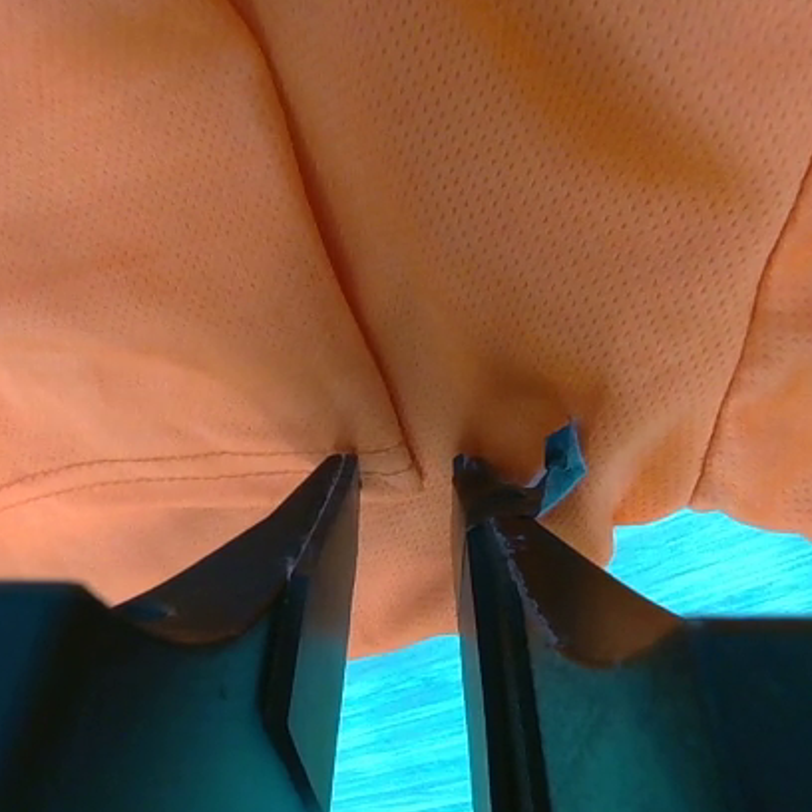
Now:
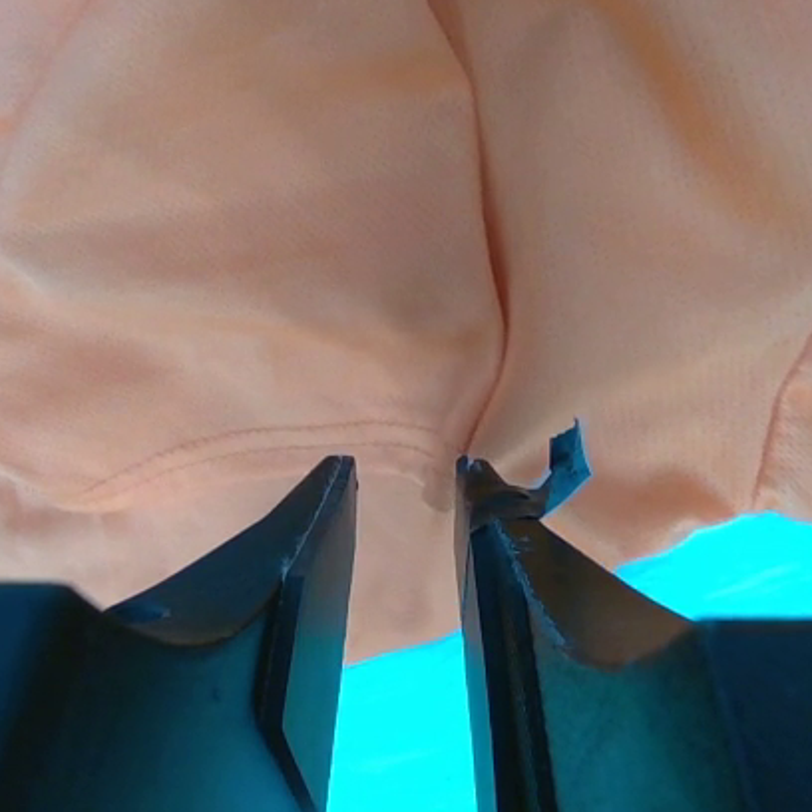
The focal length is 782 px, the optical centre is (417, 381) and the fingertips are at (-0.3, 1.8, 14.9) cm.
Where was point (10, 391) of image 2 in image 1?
out of view
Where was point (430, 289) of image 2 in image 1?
[261, 297]
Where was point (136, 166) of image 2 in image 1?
out of view
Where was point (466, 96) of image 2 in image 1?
[255, 55]
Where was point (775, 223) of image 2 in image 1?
[672, 177]
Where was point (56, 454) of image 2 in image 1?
out of view
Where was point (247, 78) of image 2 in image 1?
out of view
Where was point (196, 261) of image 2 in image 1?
out of view
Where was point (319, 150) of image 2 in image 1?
[93, 137]
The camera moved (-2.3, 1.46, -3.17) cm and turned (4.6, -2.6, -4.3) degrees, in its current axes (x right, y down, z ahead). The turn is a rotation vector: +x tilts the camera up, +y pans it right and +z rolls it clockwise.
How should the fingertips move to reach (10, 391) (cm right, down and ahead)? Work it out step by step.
In image 1: out of view, so can't triangulate
Depth: about 20.7 cm
Right of the camera = (x - centre x) * depth / focal length = (10 - 417) * 20.7 / 782 = -10.8 cm
Down from the camera = (y - centre y) * depth / focal length = (391 - 381) * 20.7 / 782 = 0.3 cm
Offset = (right, down, depth) - fingertips = (-10.8, 0.3, 20.7) - (-0.3, 1.8, 14.9) = (-10.5, -1.5, 5.8) cm
Between the fingers? no
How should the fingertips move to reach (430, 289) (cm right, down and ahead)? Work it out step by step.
In image 1: (261, 297)
Lens distortion: small
Corrected for the turn = (261, 297) rotated by (-4.6, 2.6, 4.3) degrees = (303, 350)
Disparity in x = 303 - 430 = -127 px
Pixels from centre = 303 - 417 = -114 px
Depth = (focal length * move right - pixels from centre * move ahead) / disparity = (782 * (-2.3) - (-114) * (-3.17)) / (-127) = (-1798.6 - 361.38) / (-127) = -2159.98 / (-127) = 17.0 cm
Right of the camera = (x - centre x) * depth / focal length = (430 - 417) * 17.0 / 782 = 0.3 cm
Down from the camera = (y - centre y) * depth / focal length = (289 - 381) * 17.0 / 782 = -2.0 cm
Offset = (right, down, depth) - fingertips = (0.3, -2.0, 17.0) - (-0.3, 1.8, 14.9) = (0.6, -3.8, 2.1) cm
Between the fingers? no
